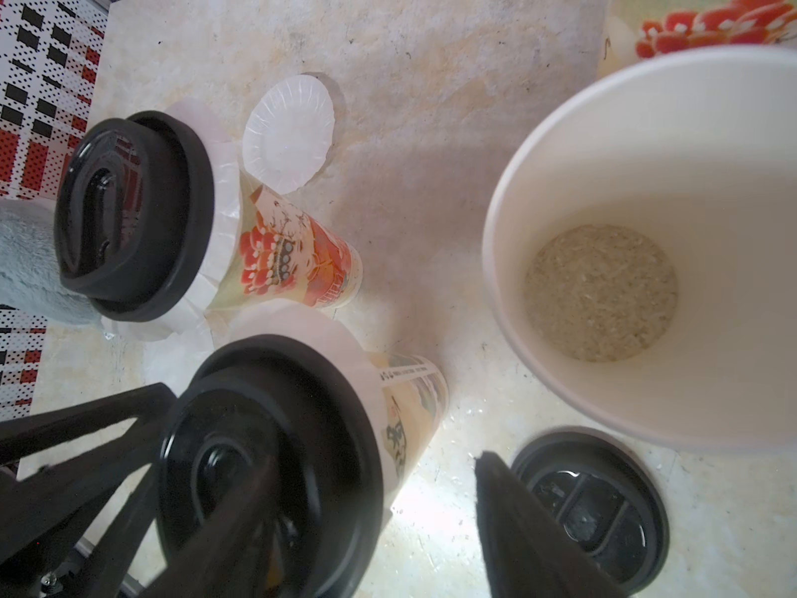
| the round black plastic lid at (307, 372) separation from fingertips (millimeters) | 36 |
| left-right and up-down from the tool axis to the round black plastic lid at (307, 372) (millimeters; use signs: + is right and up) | (-21, 21) |
